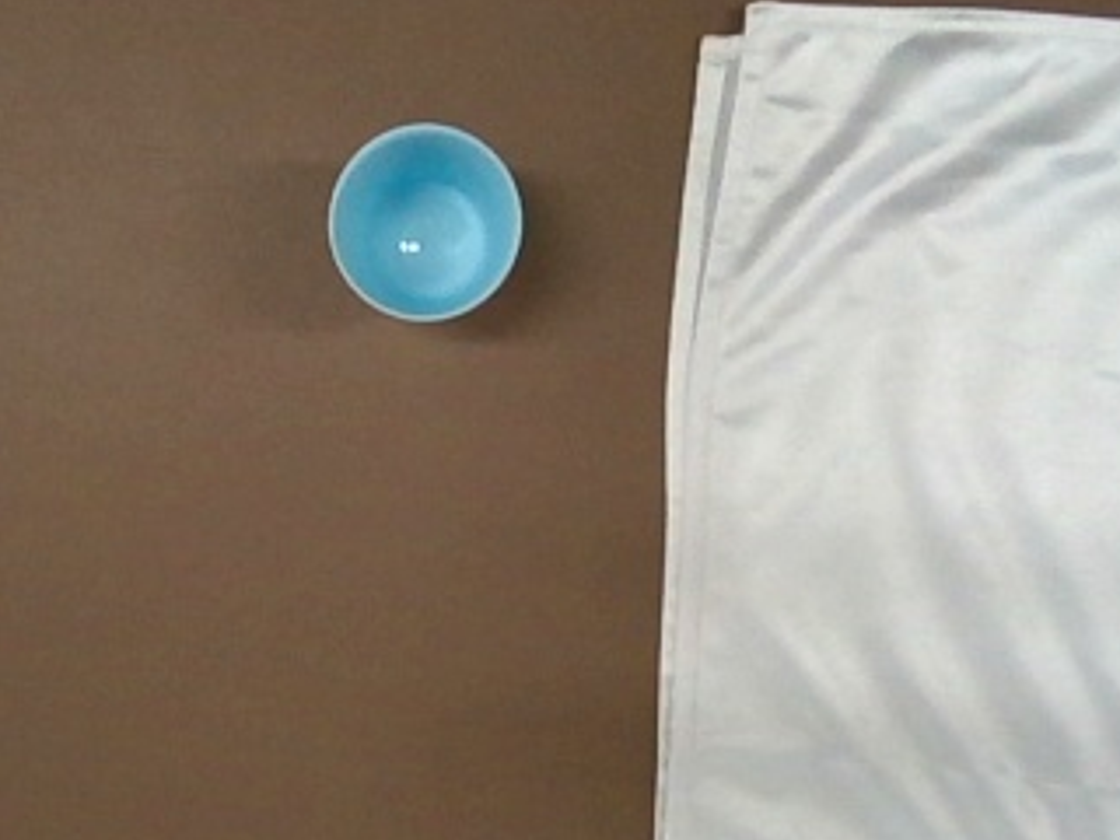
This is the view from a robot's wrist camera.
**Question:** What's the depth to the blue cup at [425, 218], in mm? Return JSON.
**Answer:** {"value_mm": 604}

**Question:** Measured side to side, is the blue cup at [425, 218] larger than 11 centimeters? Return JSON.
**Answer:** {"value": false}

